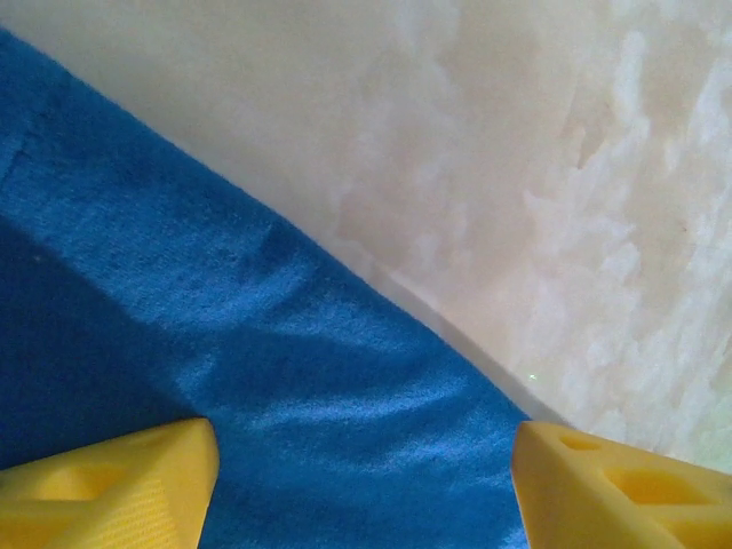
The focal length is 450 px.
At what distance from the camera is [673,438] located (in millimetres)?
229

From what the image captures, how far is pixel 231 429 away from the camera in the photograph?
93 millimetres

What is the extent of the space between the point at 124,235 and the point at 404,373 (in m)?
0.071

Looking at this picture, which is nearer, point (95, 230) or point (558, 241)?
point (95, 230)

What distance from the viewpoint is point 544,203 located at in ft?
0.417

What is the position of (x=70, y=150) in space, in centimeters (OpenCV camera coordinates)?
(-4.3, -1.9, 6.7)

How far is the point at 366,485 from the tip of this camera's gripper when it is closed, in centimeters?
3.3

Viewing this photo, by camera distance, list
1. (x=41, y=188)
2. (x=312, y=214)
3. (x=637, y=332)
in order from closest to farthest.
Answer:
(x=41, y=188) → (x=312, y=214) → (x=637, y=332)

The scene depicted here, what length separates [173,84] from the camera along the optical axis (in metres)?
0.073

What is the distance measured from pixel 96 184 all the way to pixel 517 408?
0.133 m

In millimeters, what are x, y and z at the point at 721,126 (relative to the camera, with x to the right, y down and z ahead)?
(135, -56, 165)

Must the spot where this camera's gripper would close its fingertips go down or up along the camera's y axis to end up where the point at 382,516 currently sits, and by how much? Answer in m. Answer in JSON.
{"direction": "down", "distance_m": 0.034}

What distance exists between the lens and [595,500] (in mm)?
63

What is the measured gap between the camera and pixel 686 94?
0.148m

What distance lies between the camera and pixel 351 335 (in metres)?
0.102

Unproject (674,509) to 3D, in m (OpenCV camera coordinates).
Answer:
(0.042, 0.031, 0.060)

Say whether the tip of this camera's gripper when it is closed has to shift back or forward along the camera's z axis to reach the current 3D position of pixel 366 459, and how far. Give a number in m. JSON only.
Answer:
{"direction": "forward", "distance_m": 0.022}

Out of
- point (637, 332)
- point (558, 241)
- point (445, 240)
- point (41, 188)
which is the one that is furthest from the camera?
point (637, 332)

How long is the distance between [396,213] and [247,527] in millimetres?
81

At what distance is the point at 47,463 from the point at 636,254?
0.586ft

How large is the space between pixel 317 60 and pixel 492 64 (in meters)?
0.045

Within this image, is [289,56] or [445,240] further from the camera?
[445,240]

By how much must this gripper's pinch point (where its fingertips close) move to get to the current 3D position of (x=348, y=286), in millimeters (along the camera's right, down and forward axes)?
(-3, -32, 4)

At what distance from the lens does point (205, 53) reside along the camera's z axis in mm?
74

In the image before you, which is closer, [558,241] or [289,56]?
[289,56]

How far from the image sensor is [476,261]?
12.0cm

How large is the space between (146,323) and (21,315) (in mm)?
18
